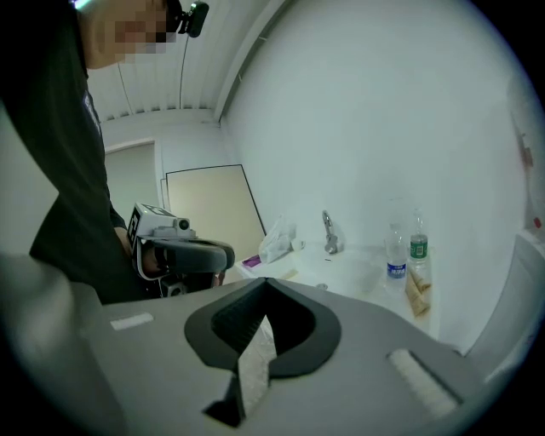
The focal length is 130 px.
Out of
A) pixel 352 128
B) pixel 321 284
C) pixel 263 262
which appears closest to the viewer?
pixel 352 128

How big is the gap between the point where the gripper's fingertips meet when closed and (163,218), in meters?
0.18

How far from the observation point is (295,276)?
2.663 ft

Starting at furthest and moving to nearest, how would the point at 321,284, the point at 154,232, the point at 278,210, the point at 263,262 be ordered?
the point at 278,210 > the point at 263,262 > the point at 321,284 > the point at 154,232

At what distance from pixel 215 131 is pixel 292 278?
7.245 ft

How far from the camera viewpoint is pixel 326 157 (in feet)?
2.20

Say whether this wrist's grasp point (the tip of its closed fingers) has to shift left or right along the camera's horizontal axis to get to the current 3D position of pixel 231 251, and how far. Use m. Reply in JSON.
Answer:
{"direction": "left", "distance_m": 0.038}

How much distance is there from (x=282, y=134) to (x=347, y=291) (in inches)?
43.57

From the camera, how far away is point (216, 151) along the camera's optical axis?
1673mm

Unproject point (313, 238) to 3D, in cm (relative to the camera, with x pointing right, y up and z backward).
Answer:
(30.9, -16.8, -88.7)

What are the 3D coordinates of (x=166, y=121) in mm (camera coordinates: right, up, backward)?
(-1524, 1366, -1322)

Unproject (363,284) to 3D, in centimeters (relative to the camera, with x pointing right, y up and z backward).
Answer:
(43.3, -32.9, -48.2)

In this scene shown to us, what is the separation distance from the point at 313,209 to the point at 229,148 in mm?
1542

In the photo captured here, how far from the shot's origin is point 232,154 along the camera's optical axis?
1.68m

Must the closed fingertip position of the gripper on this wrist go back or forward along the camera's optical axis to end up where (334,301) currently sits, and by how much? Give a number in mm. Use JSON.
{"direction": "back", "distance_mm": 42}

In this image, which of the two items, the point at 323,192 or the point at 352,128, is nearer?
the point at 352,128

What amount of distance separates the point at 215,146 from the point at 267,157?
1088 millimetres

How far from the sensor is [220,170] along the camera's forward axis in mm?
1418

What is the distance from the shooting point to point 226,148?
1.73 meters

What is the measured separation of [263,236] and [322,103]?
1.29 meters

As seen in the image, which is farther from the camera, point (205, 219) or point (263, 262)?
point (205, 219)

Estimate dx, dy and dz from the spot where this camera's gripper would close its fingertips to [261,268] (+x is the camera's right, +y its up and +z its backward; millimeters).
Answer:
(-51, -303, -699)

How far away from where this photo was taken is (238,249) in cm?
126.3

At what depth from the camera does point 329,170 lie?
2.230 feet

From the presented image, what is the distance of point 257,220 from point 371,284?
1200mm

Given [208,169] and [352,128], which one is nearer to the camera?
[352,128]

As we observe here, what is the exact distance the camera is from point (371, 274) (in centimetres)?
46.1
